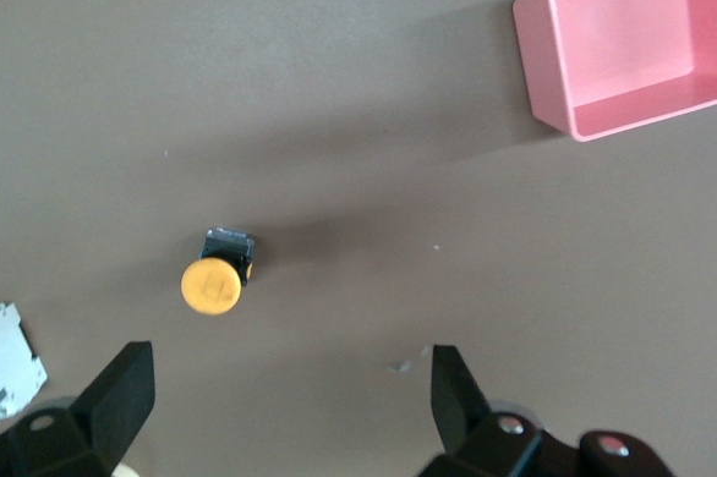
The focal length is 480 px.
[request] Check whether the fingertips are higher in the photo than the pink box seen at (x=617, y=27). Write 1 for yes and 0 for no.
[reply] 0.
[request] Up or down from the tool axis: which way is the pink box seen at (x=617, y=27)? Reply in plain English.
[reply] In the tool frame, the vertical direction toward the pink box seen at (x=617, y=27) is up.
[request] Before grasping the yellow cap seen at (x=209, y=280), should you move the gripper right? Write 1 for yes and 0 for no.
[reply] 0
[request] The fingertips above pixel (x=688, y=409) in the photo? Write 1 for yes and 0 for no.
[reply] 1.
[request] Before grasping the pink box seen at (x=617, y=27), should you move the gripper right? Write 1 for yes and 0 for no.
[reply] 1
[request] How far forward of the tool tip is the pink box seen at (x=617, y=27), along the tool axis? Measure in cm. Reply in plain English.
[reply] Along the gripper's pointing direction, the pink box seen at (x=617, y=27) lies ahead of the fingertips by 20.9 centimeters.
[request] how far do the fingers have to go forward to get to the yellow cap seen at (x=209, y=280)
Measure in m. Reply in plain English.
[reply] The axial distance from the jaws to the yellow cap seen at (x=209, y=280) is 0.143 meters.
